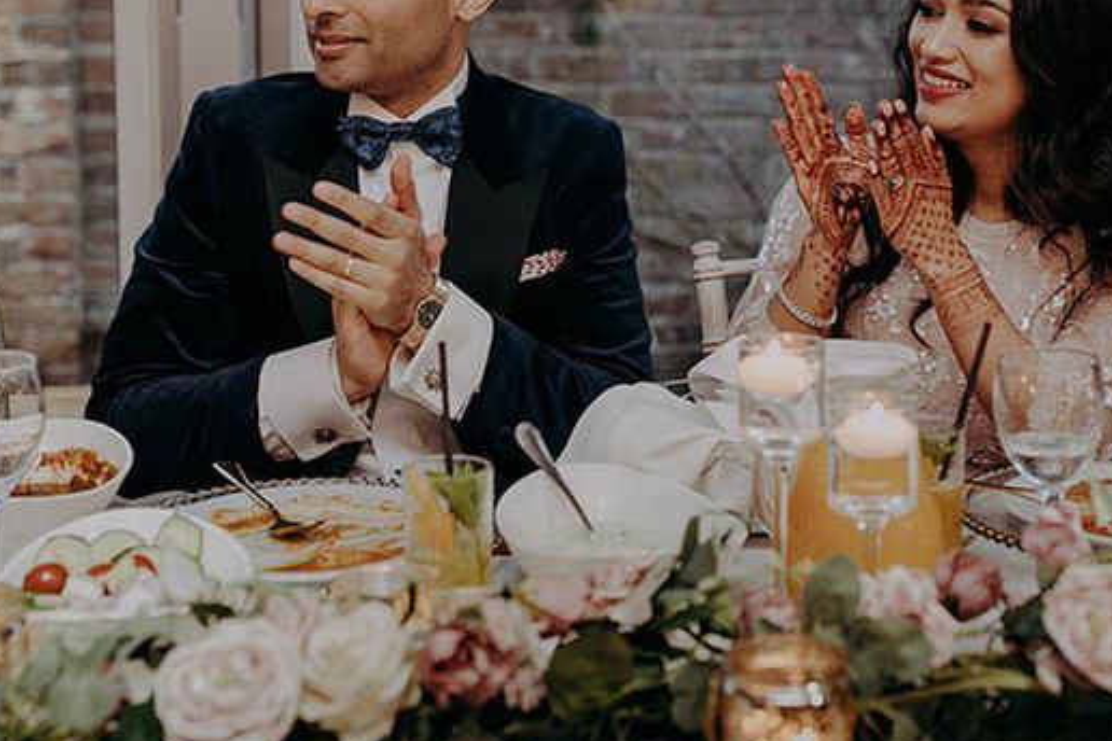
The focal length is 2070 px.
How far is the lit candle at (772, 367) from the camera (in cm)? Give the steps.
Edges: (737, 371), (815, 372)
Real size ≈ 5.7 cm
Size in the image = √((815 - 737)² + (372 - 371)²) = 78 px
Depth = focal length × real size / size in the image = 2070 × 5.7 / 78 = 151.3 cm
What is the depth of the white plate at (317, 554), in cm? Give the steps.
Edges: (185, 507), (405, 508)
Real size ≈ 19.6 cm
Size in the image = √((405 - 185)² + (508 - 507)²) = 220 px
Depth = focal length × real size / size in the image = 2070 × 19.6 / 220 = 184.4 cm
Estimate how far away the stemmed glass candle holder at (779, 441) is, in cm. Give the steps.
Edges: (785, 333), (785, 582)
Real size ≈ 18.1 cm
Size in the image = 582 - 333 = 249 px
Depth = focal length × real size / size in the image = 2070 × 18.1 / 249 = 150.5 cm
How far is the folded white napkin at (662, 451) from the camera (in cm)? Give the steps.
Edges: (566, 444), (755, 502)
Real size ≈ 17.3 cm
Size in the image = √((755 - 566)² + (502 - 444)²) = 198 px
Depth = focal length × real size / size in the image = 2070 × 17.3 / 198 = 180.9 cm
